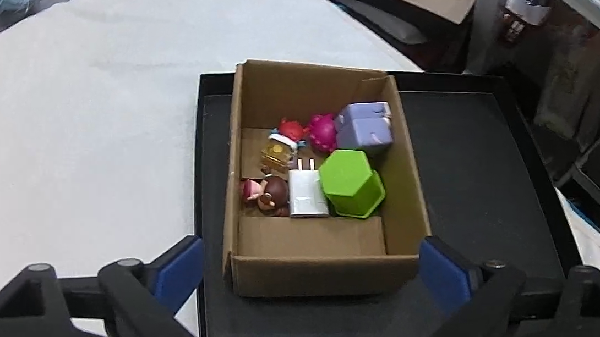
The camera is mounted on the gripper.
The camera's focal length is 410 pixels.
**Question:** Which side edge of the image, right or left, would the black tray at column 471, row 173 reach if pushed sideways along the longest route out?
A. right B. left
**Answer:** B

**Question:** If the photo is cropped starting at the lower edge, would the white charger be removed before the purple cube at column 364, row 126?
A. yes B. no
**Answer:** A

